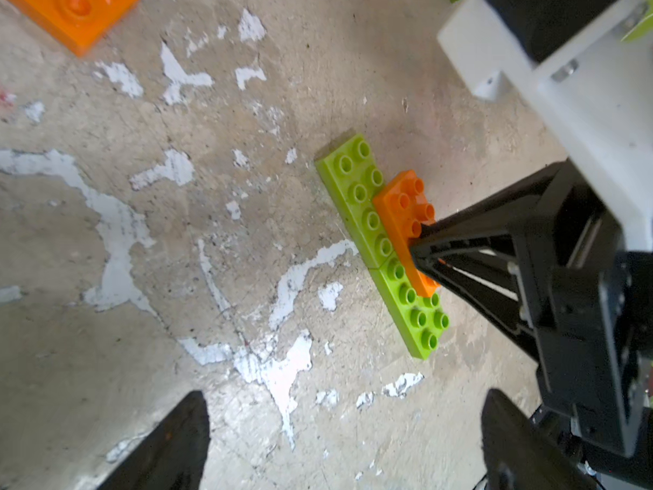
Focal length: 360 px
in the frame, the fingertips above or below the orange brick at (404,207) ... below
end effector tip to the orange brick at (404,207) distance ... 4.7 inches
